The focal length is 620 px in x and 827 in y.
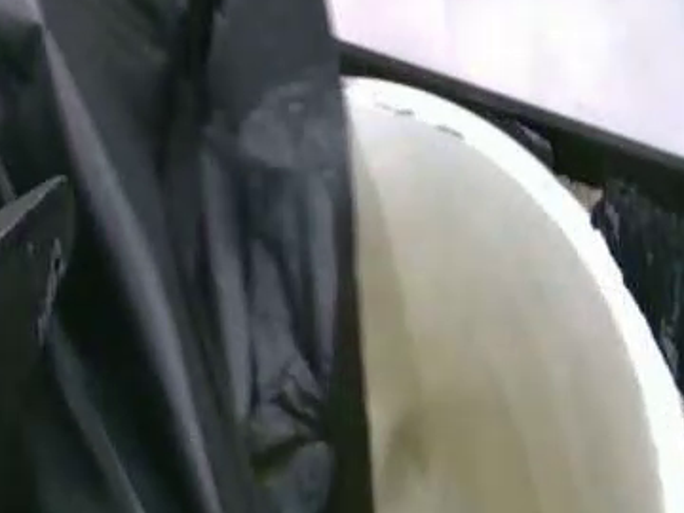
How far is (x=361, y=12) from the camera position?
1.753 feet

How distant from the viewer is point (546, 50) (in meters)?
0.48

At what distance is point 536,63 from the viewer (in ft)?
1.62

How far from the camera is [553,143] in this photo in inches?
21.84

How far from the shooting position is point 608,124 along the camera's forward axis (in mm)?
499

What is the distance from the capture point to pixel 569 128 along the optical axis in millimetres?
532

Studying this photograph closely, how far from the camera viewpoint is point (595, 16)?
440 mm

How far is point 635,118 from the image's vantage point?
1.609ft
